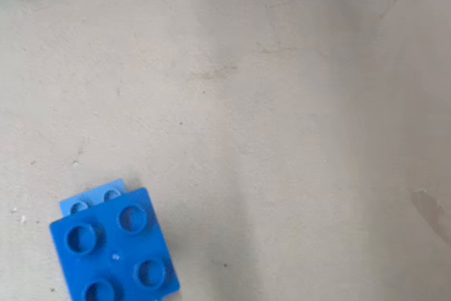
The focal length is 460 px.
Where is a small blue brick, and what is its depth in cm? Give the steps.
Location: (114, 257)
Endpoints: (64, 276), (164, 241)
Apparent size = √((164 - 64)² + (276 - 241)²) = 106 px
True size ≈ 3.1 cm
Depth = focal length × true size / apparent size = 460 × 3.1 / 106 = 13.5 cm
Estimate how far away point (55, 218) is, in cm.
23.0
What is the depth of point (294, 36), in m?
0.274
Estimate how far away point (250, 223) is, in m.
0.245
